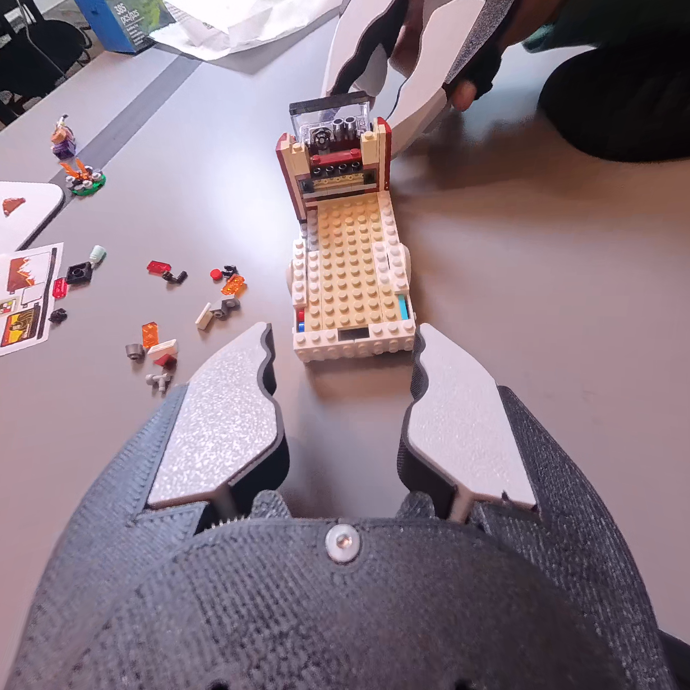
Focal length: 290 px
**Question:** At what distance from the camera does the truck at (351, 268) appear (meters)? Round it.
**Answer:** Approximately 0.17 metres.

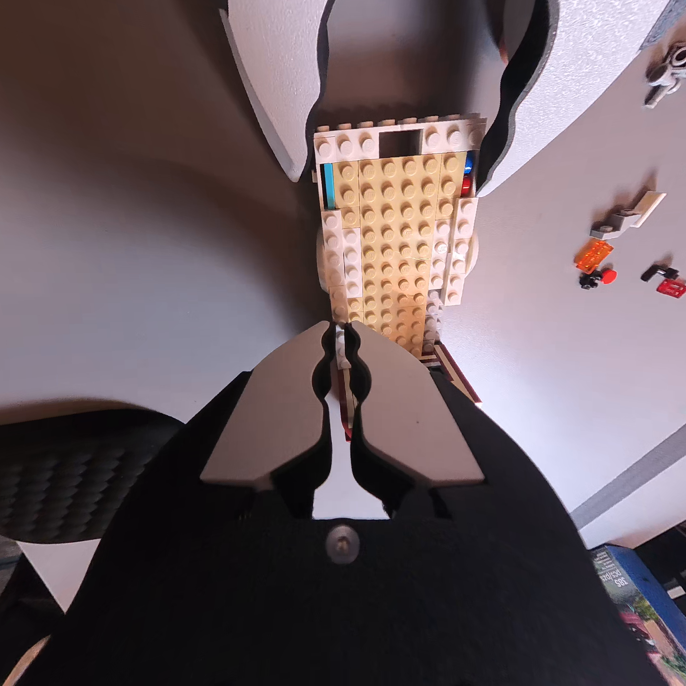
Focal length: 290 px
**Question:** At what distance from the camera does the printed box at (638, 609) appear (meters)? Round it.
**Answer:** Approximately 0.35 metres.

